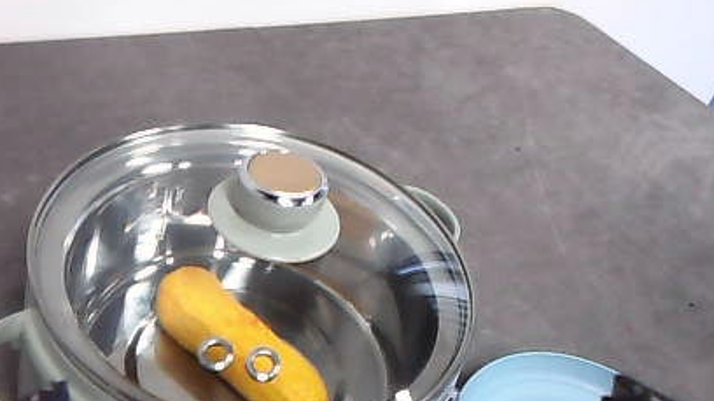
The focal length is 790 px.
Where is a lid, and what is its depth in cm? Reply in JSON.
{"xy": [324, 247], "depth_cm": 40.4}
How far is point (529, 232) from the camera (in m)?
0.754
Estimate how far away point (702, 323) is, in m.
0.713
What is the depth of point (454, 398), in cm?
42.4
